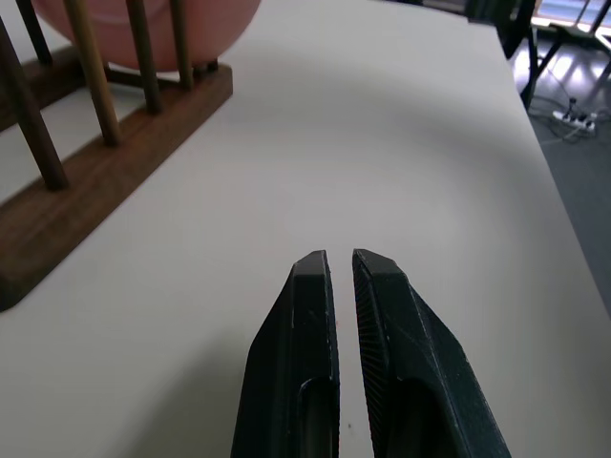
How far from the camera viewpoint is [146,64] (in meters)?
0.19

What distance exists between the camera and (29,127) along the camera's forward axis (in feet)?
0.46

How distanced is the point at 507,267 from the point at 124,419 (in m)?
0.17

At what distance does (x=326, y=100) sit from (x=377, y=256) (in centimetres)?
22.1

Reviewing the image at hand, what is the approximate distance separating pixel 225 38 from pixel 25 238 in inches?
6.55

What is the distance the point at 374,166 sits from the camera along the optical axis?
226 millimetres

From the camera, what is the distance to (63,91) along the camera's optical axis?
25.3 cm

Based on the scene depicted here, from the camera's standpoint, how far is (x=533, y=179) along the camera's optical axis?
235 mm

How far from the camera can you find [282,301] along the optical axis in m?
0.07

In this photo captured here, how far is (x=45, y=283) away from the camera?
0.14 meters

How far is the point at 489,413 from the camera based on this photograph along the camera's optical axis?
58 mm

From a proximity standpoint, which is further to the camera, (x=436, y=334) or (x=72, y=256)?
(x=72, y=256)

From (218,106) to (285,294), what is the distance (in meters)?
0.22

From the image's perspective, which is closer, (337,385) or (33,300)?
(337,385)

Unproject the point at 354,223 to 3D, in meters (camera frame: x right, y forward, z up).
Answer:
(0.025, 0.186, 0.003)

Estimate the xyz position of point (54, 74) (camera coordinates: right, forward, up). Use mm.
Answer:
(-165, 246, 103)

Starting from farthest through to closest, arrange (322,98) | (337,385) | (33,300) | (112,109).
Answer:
(322,98) → (112,109) → (33,300) → (337,385)

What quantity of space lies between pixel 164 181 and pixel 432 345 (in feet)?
0.56

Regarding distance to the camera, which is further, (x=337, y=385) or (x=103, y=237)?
(x=103, y=237)

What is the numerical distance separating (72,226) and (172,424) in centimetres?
9.3

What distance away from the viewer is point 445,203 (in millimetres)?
207

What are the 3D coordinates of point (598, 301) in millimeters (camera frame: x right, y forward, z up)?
(132, 167, -32)

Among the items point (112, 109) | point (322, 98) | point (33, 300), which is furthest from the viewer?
point (322, 98)
